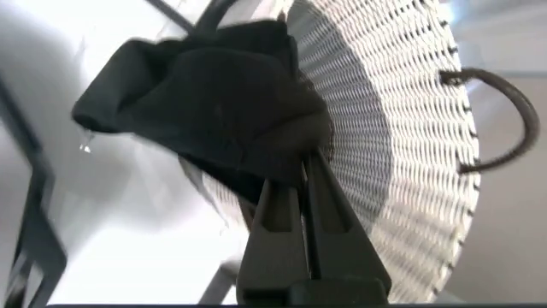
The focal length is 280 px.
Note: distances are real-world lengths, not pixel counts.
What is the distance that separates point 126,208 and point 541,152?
118.1 centimetres

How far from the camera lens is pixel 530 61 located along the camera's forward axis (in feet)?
2.819

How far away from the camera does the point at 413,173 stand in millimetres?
473

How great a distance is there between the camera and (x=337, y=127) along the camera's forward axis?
0.610m

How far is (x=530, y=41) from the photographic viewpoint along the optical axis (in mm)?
801

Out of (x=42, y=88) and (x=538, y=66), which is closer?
(x=42, y=88)

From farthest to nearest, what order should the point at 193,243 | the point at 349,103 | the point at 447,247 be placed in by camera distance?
the point at 193,243 → the point at 349,103 → the point at 447,247

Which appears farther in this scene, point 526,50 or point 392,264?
point 526,50

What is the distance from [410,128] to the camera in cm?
45.0

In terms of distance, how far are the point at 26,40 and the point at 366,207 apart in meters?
0.693

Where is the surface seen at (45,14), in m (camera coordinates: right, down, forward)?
(-0.398, -0.241, 0.478)

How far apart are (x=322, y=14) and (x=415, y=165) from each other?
0.950 feet

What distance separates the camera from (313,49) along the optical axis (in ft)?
1.606

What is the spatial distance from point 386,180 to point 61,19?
668mm

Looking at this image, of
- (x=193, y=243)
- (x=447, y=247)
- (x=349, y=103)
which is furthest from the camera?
(x=193, y=243)

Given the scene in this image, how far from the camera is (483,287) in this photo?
81.5 cm

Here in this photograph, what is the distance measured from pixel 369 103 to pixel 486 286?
75.0 cm

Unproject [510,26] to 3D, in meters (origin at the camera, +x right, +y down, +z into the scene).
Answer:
(0.696, -0.365, 0.786)

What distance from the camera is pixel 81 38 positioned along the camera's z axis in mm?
507

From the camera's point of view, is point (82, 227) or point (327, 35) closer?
point (327, 35)

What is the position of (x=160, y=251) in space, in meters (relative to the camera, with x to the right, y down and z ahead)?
(-0.266, 0.239, 0.652)

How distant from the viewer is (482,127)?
0.974 meters

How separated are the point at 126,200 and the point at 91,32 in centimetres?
34.1
